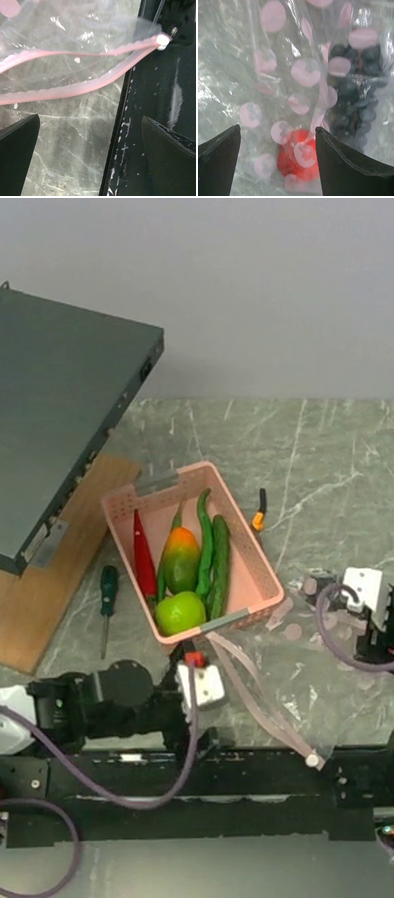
required lateral move for the pink-dotted bag at pixel (202, 67): Left
